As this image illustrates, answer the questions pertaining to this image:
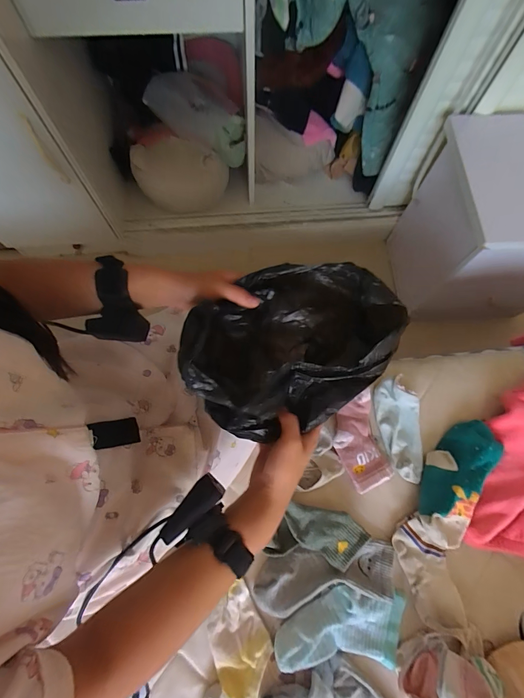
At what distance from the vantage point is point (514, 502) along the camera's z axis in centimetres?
52.3

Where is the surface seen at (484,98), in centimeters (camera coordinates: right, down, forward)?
(50.0, -56.4, 76.0)

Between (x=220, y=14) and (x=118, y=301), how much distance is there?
577 mm

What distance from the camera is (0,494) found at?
20.7 cm

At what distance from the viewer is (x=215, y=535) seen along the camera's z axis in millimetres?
327

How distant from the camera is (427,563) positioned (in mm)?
511

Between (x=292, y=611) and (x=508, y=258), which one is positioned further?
(x=508, y=258)

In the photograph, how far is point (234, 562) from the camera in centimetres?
32.3

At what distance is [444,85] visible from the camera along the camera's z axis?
746 mm

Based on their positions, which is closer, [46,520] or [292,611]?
[46,520]

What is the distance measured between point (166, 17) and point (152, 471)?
2.472ft

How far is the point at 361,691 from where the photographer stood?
0.467m

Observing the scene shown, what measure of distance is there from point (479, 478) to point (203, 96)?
102.7 cm

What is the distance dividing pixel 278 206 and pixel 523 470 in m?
0.915

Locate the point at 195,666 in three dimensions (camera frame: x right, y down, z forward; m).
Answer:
(-0.095, 0.451, 0.479)

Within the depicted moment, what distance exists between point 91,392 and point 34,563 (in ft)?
0.783

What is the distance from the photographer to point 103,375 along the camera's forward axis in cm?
46.4

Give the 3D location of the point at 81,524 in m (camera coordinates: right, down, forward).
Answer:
(-0.157, 0.152, 0.293)

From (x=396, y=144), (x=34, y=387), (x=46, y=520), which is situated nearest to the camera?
(x=46, y=520)

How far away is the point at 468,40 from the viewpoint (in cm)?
66.2

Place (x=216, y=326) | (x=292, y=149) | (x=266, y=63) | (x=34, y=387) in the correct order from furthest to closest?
(x=292, y=149), (x=266, y=63), (x=216, y=326), (x=34, y=387)

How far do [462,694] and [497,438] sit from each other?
0.343 meters

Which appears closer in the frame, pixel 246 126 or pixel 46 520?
pixel 46 520
